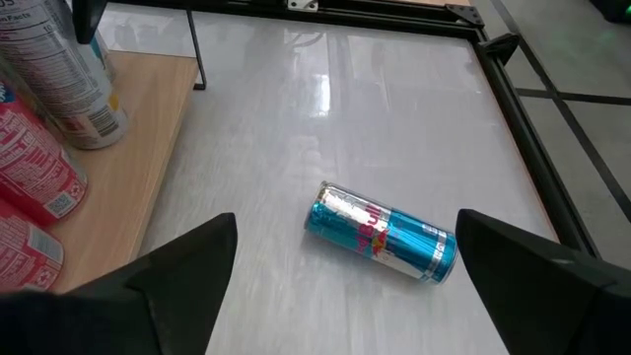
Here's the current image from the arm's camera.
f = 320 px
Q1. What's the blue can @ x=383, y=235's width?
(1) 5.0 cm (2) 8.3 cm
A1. (1) 5.0 cm

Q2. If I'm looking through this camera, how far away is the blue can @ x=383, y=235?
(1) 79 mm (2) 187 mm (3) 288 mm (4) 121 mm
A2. (3) 288 mm

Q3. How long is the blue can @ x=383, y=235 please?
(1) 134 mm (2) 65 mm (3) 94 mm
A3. (1) 134 mm

